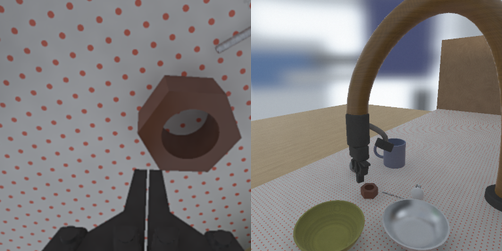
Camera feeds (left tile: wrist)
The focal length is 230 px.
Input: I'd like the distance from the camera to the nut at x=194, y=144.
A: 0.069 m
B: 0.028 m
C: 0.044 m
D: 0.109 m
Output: D: 0.109 m
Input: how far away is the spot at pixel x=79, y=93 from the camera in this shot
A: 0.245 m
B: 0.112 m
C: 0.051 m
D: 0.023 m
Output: B: 0.112 m
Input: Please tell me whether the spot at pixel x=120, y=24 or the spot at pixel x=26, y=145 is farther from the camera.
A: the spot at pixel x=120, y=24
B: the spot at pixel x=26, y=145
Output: B: the spot at pixel x=26, y=145
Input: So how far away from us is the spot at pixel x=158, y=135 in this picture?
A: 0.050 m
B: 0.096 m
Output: B: 0.096 m
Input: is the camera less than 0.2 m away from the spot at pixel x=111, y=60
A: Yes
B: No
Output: A: Yes
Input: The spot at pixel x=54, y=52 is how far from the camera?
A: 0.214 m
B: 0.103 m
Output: B: 0.103 m
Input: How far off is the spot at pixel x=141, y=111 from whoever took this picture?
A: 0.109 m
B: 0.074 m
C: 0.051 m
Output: A: 0.109 m
